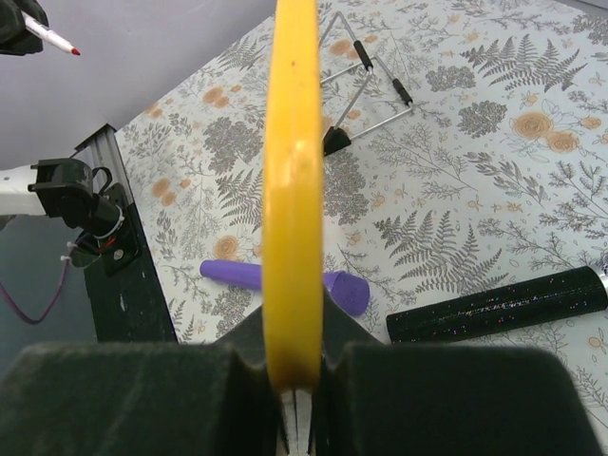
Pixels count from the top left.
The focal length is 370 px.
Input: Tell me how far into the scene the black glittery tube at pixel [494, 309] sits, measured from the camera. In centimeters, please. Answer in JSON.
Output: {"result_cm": 33.5}
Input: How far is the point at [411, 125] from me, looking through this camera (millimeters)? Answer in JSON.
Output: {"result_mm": 516}
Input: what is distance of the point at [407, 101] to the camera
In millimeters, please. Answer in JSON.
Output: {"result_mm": 532}
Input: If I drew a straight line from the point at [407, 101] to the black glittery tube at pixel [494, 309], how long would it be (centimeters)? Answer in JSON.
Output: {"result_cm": 32.5}
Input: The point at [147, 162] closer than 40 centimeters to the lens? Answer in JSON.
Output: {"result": false}
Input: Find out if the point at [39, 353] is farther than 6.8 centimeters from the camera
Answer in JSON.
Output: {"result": false}
